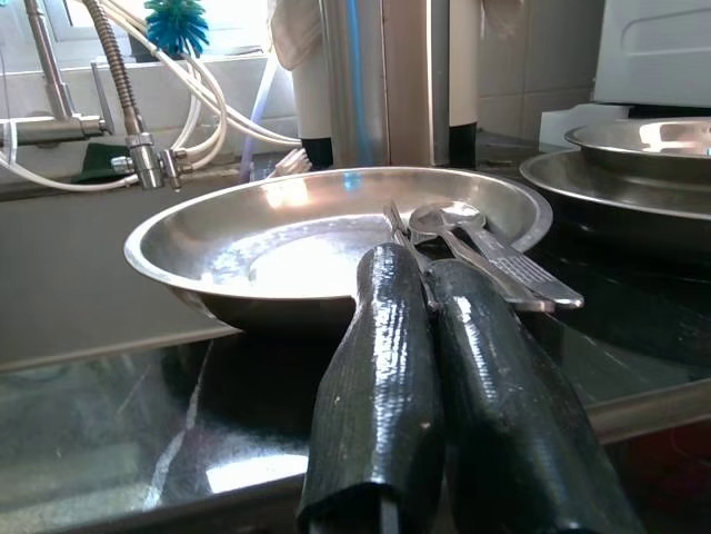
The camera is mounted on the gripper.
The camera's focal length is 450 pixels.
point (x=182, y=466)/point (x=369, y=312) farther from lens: Point (x=182, y=466)
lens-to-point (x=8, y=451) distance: 13.0 cm
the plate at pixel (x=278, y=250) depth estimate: 24.7 cm
